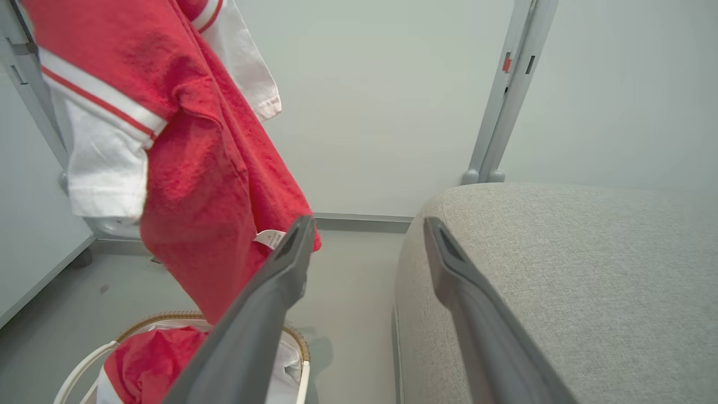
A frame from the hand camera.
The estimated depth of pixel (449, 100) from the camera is 600 millimeters.
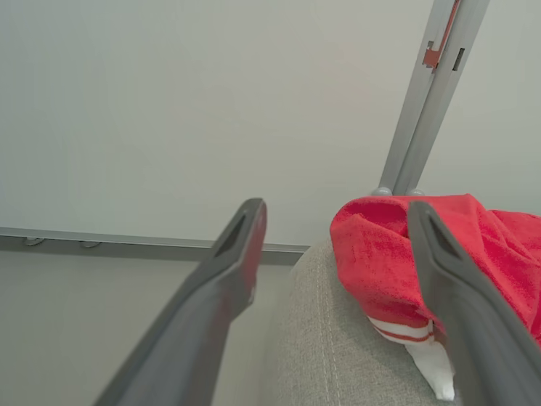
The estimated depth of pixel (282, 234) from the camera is 714 millimeters.
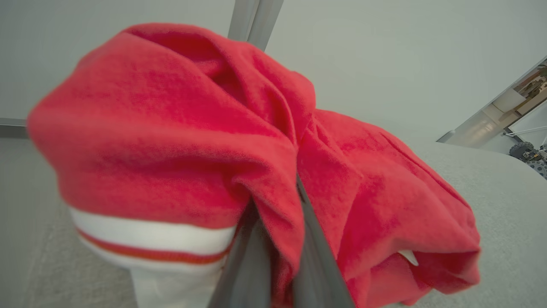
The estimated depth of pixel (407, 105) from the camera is 664 millimeters.
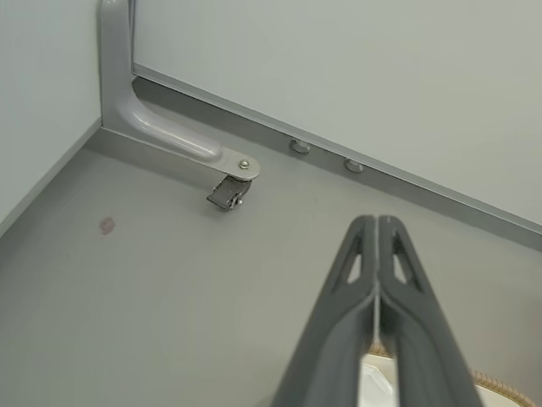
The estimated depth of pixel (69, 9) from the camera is 435 millimeters.
